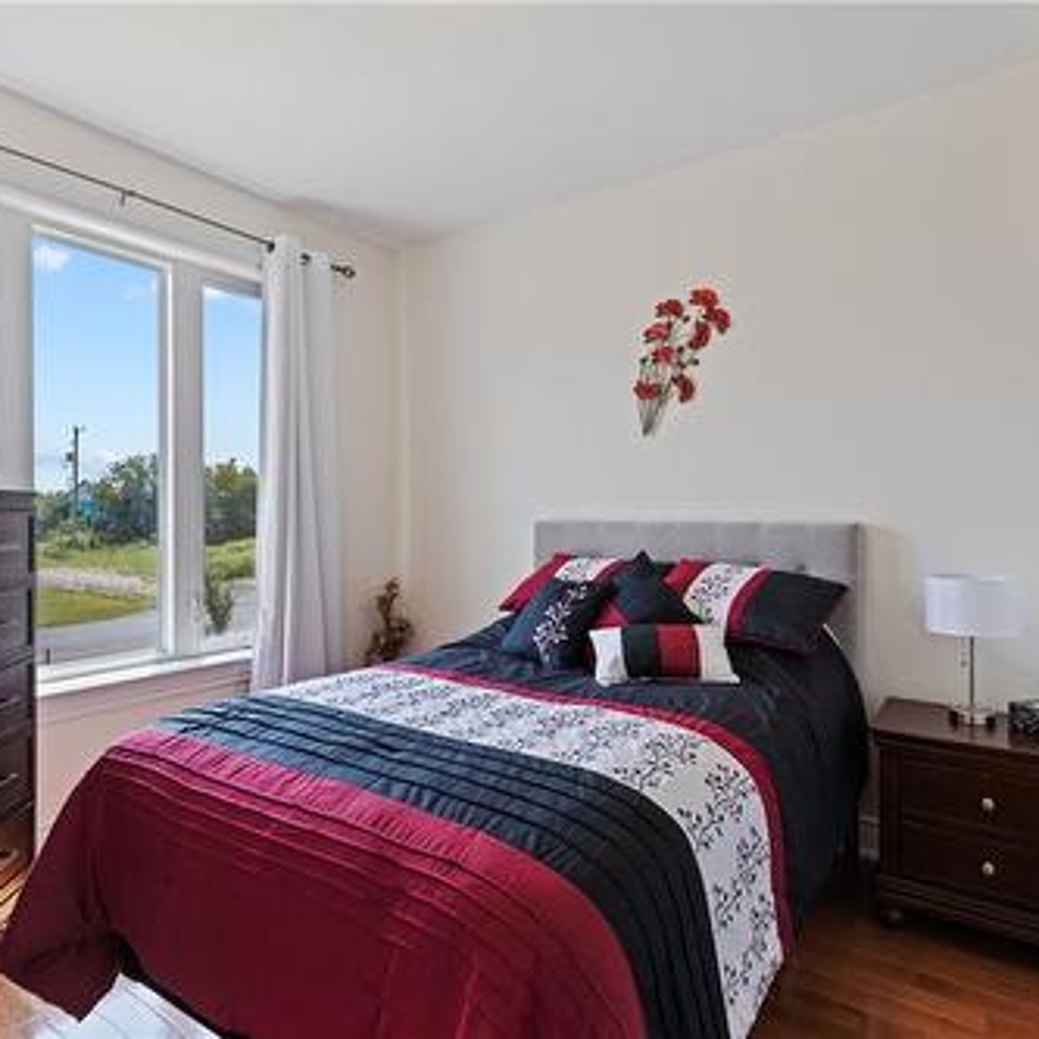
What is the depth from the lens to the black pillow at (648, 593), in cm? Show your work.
Edge pixels: (599, 619), (698, 619)
Real size across the line of sight ≈ 33.8 cm
Apparent size = 698 − 599 = 99 px
Focal length ≈ 720 px
Depth = focal length × real size ÷ apparent size = 720 × 33.8 ÷ 99 = 245.8 cm
